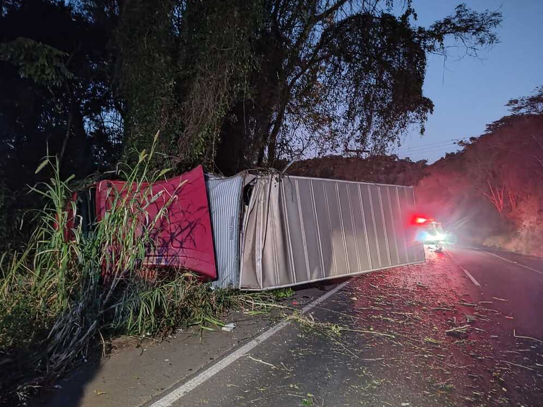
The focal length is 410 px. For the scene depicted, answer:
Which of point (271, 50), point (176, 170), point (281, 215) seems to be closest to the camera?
point (281, 215)

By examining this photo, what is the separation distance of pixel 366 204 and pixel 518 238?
29723 mm

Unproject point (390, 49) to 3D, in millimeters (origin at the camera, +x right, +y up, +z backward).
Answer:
(3663, 4769, -12569)

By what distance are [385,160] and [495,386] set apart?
13.3 meters

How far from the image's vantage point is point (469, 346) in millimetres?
5540

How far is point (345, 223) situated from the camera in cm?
892

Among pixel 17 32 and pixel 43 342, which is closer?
pixel 43 342

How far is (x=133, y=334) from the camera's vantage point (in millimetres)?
5110

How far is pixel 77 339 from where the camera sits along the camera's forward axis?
4472 mm

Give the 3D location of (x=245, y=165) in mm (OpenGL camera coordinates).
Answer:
(-756, 1098, -11825)

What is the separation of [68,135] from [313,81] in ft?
23.5

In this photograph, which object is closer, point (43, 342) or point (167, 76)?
point (43, 342)

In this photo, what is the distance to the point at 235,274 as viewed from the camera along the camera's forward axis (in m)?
7.30

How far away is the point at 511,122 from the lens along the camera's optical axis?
33455 mm

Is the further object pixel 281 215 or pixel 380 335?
pixel 281 215

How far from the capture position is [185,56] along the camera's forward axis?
8.78 m

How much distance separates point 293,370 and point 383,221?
6.40 meters

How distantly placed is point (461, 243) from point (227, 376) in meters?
38.2

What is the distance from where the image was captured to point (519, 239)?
32742mm

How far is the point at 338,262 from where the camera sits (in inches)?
339

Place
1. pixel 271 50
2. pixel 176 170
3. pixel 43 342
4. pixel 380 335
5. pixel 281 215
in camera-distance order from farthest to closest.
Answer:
pixel 271 50 > pixel 176 170 > pixel 281 215 > pixel 380 335 > pixel 43 342

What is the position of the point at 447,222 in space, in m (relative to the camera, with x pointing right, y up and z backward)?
(24.09, -2.56, -55.88)

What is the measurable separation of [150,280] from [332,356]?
103 inches
